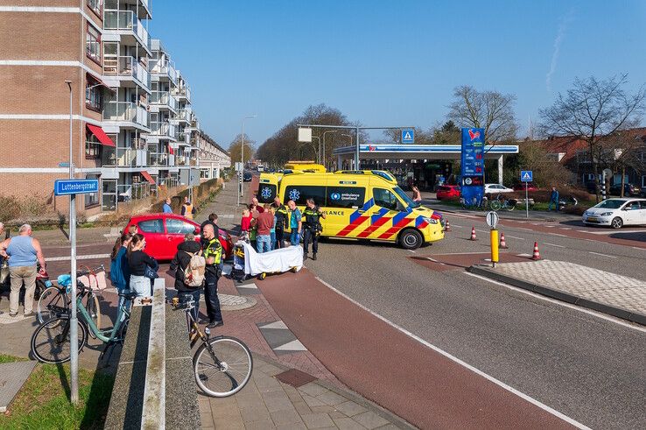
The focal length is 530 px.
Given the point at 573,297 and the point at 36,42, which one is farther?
the point at 36,42

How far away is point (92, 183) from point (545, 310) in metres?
8.14

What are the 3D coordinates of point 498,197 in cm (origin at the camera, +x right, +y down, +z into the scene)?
(1305, -130, 3959)

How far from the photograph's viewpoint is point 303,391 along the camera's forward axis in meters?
6.16

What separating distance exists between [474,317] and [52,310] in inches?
268

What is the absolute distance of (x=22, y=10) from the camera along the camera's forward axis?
27.6 m

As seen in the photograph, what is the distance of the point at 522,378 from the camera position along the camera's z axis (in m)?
6.59

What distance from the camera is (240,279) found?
12836 millimetres

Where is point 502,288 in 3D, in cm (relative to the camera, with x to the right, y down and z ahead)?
(401, 165, 1193)

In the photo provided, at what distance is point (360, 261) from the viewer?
15.6m

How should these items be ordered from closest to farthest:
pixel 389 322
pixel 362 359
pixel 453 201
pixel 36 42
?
pixel 362 359 < pixel 389 322 < pixel 36 42 < pixel 453 201

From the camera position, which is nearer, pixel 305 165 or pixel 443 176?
pixel 305 165

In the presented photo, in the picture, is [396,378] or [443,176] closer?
[396,378]

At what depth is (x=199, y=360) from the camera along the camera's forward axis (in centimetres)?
583

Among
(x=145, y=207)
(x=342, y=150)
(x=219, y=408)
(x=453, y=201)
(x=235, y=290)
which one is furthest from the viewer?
(x=342, y=150)

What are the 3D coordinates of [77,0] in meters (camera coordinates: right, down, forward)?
(-12.87, -11.24, 27.92)

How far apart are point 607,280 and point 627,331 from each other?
401 centimetres

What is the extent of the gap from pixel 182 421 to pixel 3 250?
8.29 metres

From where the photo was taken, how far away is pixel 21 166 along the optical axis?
91.9 feet

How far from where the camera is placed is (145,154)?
37969mm

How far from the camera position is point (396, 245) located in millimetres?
18391

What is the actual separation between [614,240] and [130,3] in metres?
33.9

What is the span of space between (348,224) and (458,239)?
5247 mm
